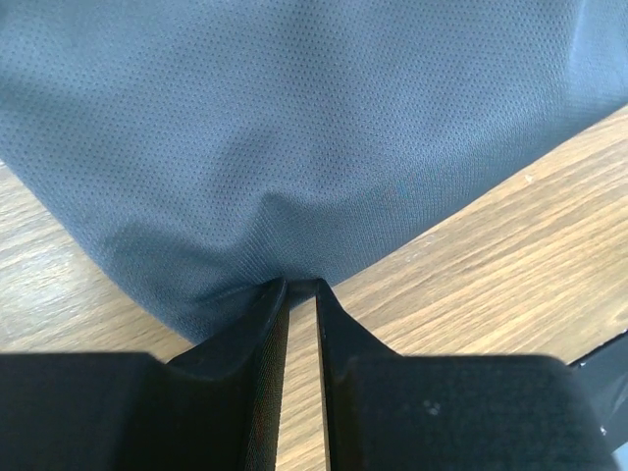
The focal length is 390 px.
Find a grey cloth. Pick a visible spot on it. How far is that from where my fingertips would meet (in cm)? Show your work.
Where the fingertips would meet: at (300, 288), depth: about 14.9 cm
Grey cloth: at (221, 147), depth: about 10.6 cm
Forward = object depth - fingertip depth = 10.6 - 14.9 = -4.3 cm
Right of the fingertips: about -2.0 cm
Down from the fingertips: about -4.4 cm
Distance = sqrt(forward^2 + right^2 + down^2) = sqrt((-4.3)^2 + (-2.0)^2 + (-4.4)^2) = 6.5 cm
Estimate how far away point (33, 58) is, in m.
0.09
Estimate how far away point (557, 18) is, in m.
0.12
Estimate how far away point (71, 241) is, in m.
0.12
